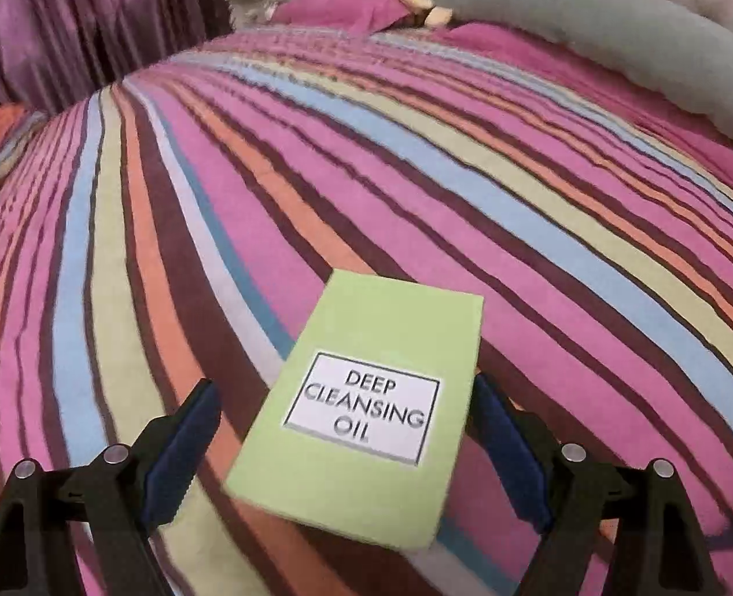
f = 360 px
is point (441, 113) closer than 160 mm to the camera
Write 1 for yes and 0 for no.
0
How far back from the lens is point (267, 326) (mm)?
163 mm
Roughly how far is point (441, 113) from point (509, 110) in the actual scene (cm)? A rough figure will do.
8 cm
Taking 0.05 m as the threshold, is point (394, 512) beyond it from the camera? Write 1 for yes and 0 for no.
1
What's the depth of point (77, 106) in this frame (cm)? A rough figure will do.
65 cm
